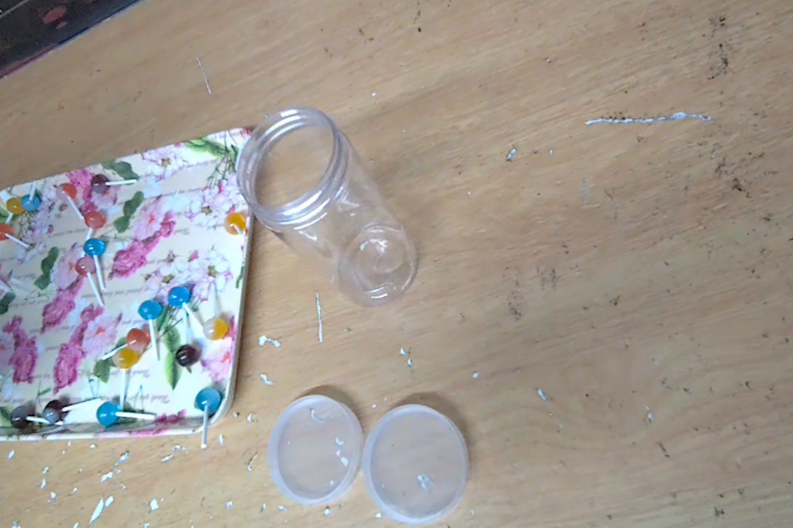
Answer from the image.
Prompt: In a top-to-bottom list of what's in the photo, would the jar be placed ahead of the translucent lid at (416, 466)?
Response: Yes

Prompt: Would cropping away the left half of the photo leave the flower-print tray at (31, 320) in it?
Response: No

